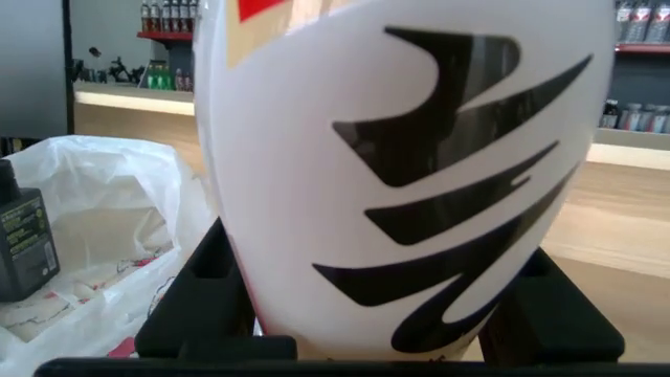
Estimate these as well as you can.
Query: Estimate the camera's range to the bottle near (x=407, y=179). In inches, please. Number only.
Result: 2.0
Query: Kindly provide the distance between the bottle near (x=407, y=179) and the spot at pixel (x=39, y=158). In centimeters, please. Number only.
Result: 49.9
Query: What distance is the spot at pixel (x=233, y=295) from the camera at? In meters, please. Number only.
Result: 0.076
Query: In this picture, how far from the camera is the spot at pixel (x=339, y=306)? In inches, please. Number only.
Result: 2.6
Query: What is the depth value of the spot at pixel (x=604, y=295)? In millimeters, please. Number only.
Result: 403
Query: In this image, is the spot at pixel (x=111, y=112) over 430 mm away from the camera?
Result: Yes.
